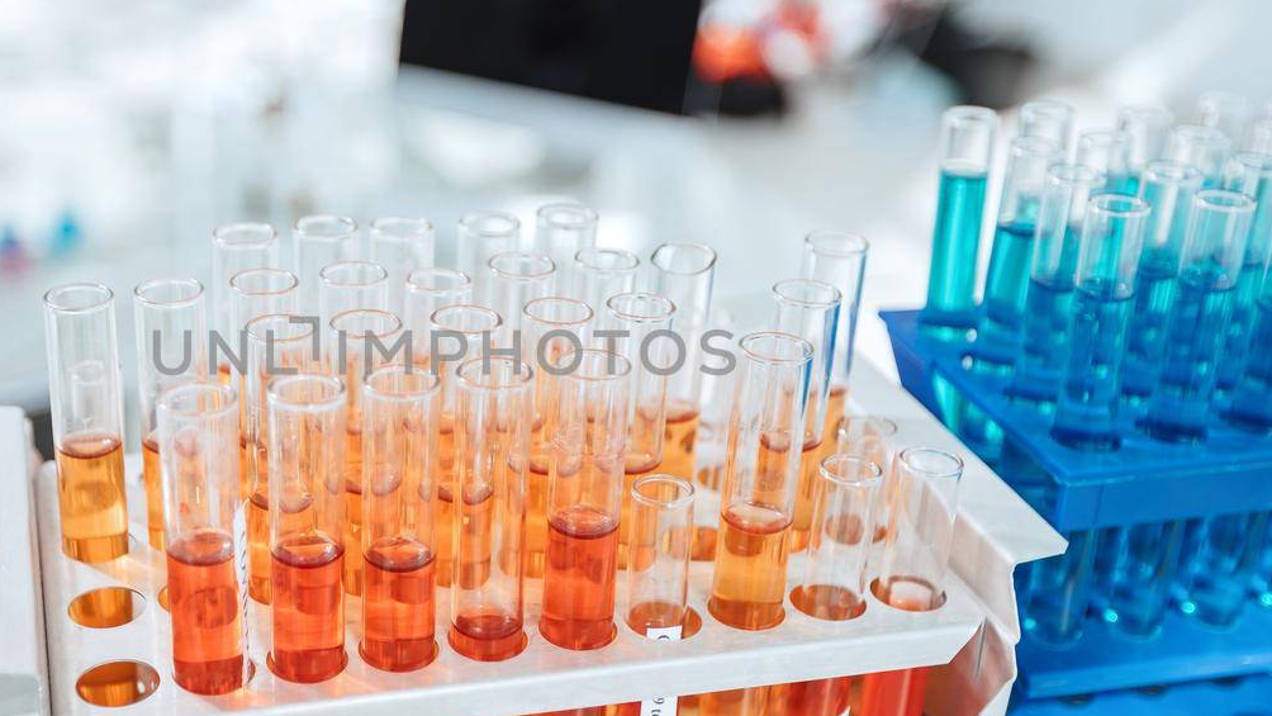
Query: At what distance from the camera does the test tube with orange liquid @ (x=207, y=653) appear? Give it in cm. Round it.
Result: Roughly 43 centimetres.
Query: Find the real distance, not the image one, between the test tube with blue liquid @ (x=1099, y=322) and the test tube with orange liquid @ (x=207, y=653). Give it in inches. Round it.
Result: roughly 10 inches
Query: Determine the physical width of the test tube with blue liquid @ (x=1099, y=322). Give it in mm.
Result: 16 millimetres wide.
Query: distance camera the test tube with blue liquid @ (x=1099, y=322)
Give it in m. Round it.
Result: Somewhere near 0.51 metres.
